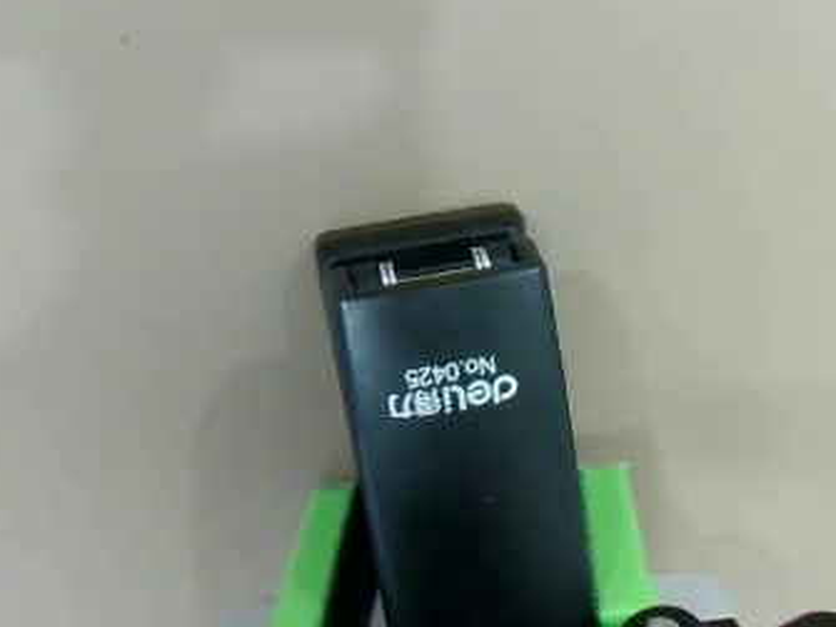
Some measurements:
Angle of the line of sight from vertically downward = 21 deg
